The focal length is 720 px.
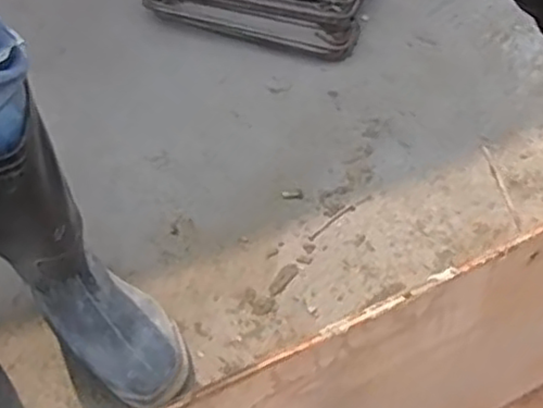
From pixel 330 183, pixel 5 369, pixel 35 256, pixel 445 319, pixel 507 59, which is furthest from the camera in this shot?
pixel 507 59

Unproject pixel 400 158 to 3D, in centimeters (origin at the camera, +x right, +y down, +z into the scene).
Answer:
(18.6, -6.8, 104.1)

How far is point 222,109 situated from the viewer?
3.682 feet

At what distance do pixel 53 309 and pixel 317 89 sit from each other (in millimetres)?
528

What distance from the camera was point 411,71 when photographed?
1152 mm

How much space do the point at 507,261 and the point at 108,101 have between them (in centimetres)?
81.3

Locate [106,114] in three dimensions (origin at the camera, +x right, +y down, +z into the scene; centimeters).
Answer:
(-25.3, -13.9, 110.9)

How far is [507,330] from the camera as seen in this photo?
537mm

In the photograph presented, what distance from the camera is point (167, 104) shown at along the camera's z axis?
1129 mm

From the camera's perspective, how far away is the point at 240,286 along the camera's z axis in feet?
3.04

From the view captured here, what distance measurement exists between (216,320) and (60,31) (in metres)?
0.60

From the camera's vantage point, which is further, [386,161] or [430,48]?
[430,48]

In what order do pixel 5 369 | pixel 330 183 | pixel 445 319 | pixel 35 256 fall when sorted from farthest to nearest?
pixel 330 183 > pixel 5 369 > pixel 35 256 > pixel 445 319

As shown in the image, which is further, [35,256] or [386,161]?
[386,161]

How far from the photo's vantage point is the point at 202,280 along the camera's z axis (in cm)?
94.0

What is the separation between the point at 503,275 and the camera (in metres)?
0.46

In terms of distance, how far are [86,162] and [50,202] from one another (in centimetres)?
38.0

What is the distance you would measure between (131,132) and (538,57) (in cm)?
66.7

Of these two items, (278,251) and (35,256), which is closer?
(35,256)

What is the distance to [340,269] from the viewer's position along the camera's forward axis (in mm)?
934

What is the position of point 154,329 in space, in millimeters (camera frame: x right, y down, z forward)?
(-134, 140, 860)

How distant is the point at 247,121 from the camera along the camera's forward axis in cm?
110.5

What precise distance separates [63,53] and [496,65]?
715 mm
